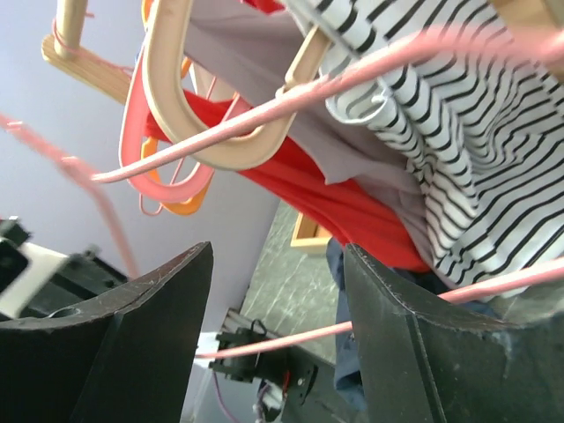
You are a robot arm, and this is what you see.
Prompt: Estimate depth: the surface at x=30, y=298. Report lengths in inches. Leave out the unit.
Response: 10.4

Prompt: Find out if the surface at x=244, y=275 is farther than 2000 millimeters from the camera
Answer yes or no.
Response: no

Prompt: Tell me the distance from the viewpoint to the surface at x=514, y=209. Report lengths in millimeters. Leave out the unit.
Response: 387

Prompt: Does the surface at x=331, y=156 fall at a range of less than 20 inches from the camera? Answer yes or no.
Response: yes

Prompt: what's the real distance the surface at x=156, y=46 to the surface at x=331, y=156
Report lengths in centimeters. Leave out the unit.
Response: 21.6

